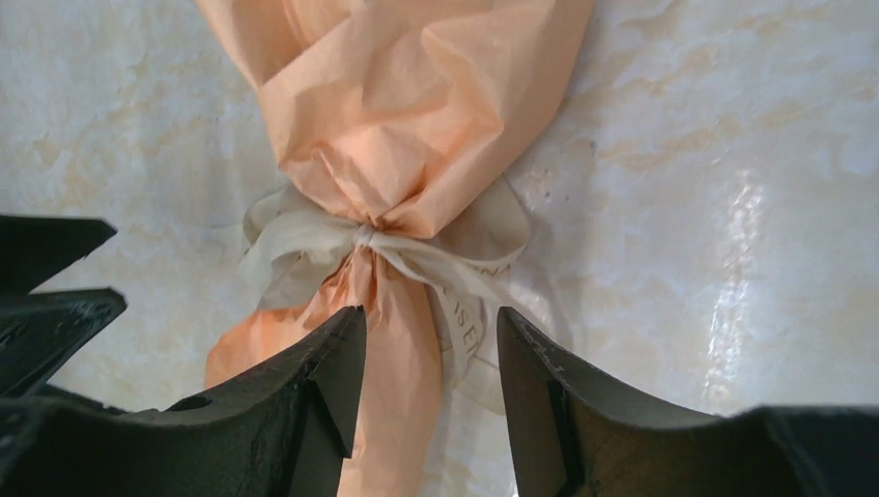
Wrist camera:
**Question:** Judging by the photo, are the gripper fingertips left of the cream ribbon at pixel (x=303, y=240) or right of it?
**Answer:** right

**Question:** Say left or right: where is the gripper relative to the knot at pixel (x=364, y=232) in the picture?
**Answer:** right

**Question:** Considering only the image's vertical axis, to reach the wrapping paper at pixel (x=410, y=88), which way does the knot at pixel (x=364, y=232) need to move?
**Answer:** up

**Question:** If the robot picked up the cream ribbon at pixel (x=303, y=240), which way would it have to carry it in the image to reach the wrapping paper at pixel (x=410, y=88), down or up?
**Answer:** up

